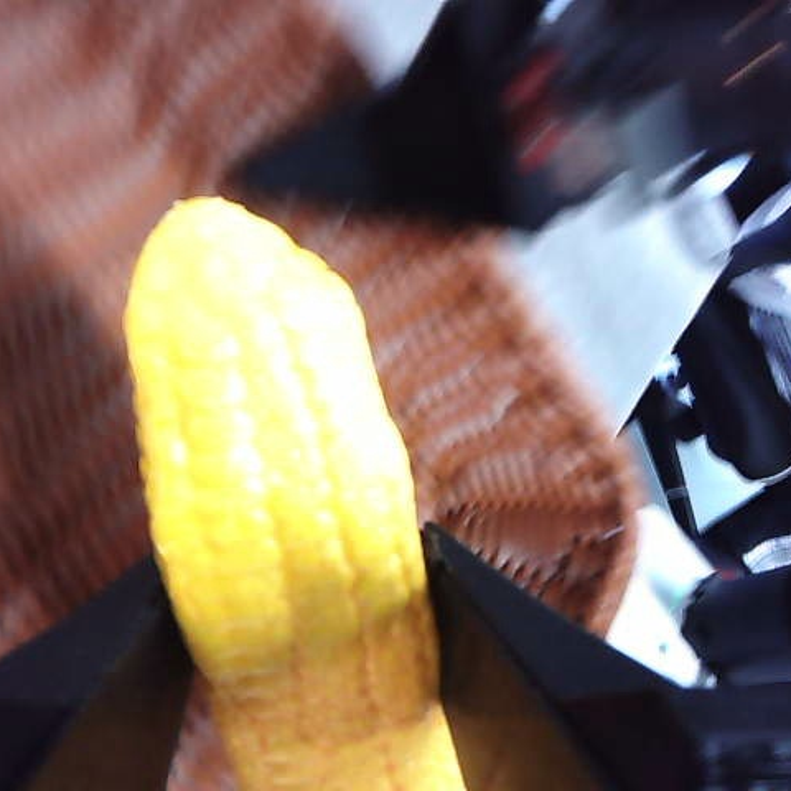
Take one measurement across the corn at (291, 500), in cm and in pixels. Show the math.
True size ≈ 4.2 cm
Edge pixels: (150, 524), (412, 480)
Size in the image = √((412 - 150)² + (524 - 480)²) = 266 px
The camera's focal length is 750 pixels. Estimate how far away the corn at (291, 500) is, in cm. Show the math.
Distance from the camera = focal length × true size / size in the image = 750 × 4.2 / 266 = 11.8 cm
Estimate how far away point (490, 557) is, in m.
0.286
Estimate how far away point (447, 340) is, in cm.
28.9
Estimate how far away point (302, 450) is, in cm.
11.4
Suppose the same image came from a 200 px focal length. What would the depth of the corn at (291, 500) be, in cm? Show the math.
Distance from the camera = focal length × true size / size in the image = 200 × 4.2 / 266 = 3.2 cm
